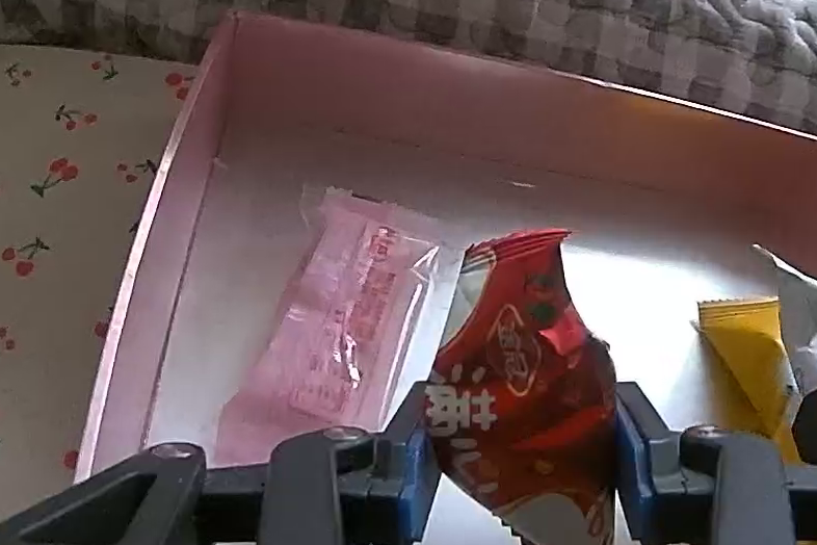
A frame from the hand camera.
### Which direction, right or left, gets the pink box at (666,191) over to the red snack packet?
left

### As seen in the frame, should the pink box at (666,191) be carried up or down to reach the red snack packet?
down

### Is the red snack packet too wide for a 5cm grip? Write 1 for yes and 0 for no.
0

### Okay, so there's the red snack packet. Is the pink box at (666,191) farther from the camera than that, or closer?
farther

